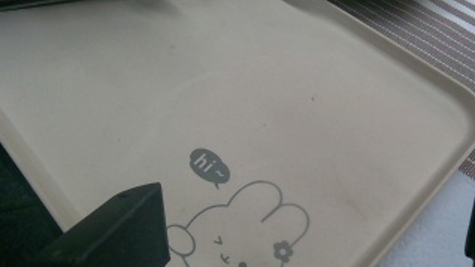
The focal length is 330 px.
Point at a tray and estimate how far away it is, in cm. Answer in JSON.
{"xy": [244, 99], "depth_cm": 23.9}
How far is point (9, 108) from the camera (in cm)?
22.1
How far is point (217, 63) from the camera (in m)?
0.256
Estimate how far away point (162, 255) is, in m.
0.091
